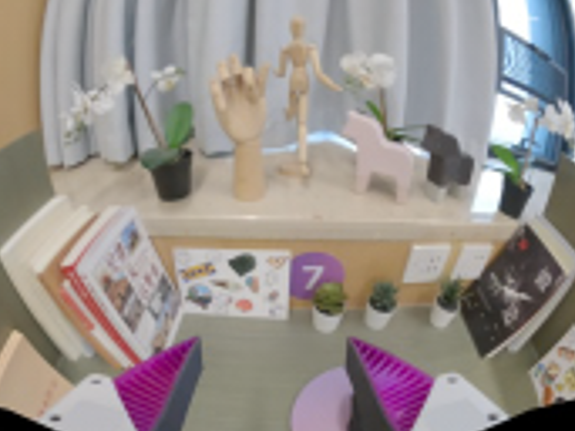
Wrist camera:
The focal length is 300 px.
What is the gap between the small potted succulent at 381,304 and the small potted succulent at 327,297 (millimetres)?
~43 mm.
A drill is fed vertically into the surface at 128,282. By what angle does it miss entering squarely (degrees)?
~77°.
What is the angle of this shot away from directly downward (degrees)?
~60°.
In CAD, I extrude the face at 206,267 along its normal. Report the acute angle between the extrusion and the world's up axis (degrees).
~82°.
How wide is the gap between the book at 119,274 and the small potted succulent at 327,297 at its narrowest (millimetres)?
~258 mm.
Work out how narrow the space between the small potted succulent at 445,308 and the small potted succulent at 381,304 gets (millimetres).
~94 mm.
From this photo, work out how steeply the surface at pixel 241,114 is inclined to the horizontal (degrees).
~80°.
